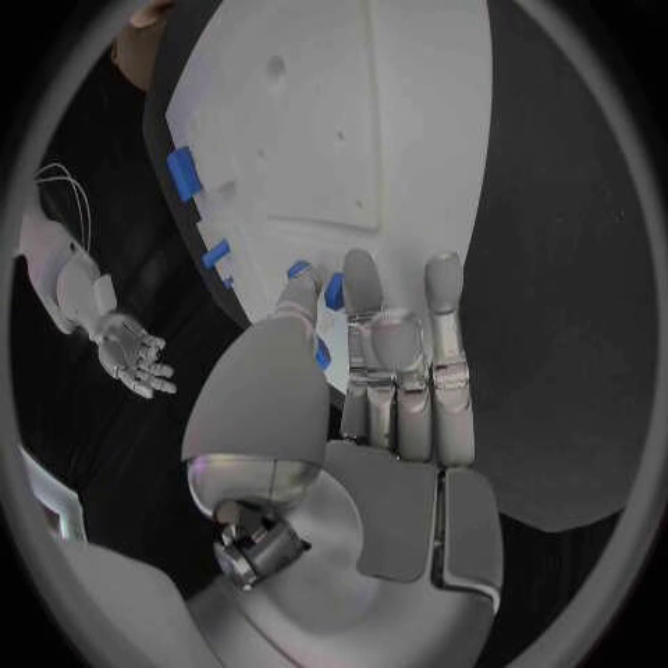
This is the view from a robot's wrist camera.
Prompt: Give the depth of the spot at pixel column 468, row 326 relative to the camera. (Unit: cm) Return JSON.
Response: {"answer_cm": 10.6}

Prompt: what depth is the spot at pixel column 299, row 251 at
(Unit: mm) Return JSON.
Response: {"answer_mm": 145}

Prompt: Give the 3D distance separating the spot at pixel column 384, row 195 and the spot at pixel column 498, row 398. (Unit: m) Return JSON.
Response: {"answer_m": 0.148}

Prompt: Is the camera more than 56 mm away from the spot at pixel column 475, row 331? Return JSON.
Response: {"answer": true}

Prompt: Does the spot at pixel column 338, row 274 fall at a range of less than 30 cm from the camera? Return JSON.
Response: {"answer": true}

